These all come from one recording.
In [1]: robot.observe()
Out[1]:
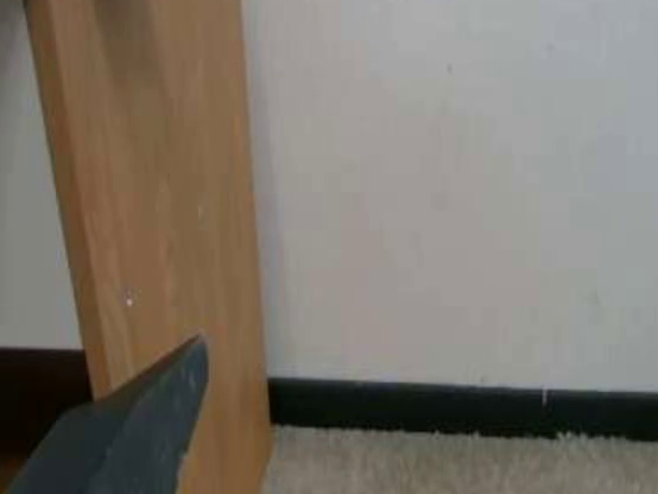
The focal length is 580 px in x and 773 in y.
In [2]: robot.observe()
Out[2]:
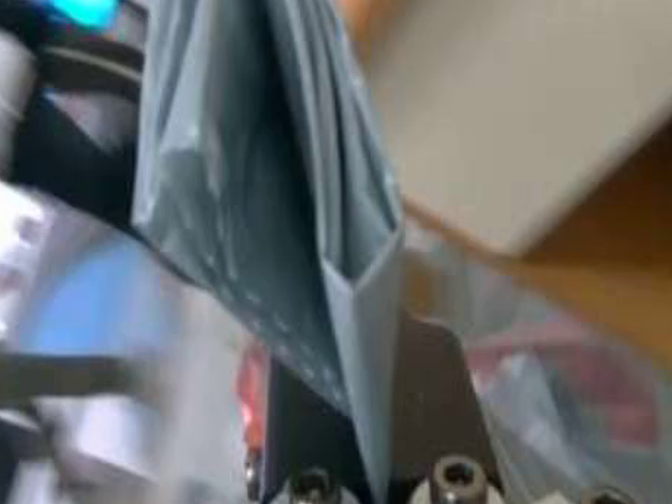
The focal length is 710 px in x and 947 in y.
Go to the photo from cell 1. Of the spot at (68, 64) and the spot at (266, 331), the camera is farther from the spot at (266, 331).
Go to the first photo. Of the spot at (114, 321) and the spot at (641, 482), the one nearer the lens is the spot at (114, 321).
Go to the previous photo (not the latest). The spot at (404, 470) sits 0.705 meters from the camera.
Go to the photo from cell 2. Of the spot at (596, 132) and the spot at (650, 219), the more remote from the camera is the spot at (650, 219).
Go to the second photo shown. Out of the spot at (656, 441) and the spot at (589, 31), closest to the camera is the spot at (589, 31).
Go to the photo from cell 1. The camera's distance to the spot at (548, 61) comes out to 0.648 meters.
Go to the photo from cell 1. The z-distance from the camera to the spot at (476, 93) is 0.666 meters.
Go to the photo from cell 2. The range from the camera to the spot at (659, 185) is 0.628 meters.
